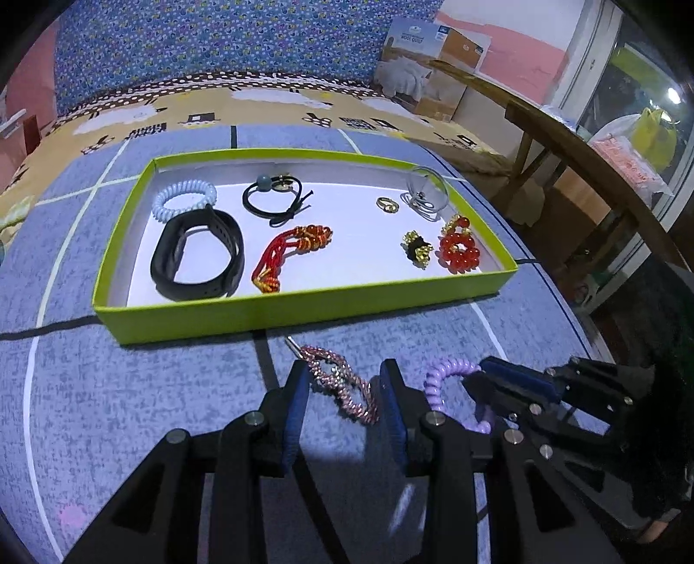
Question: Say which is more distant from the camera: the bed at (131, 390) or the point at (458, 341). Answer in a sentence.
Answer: I'd go with the point at (458, 341).

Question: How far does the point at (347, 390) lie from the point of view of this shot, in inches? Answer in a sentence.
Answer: The depth is 4.9 inches.

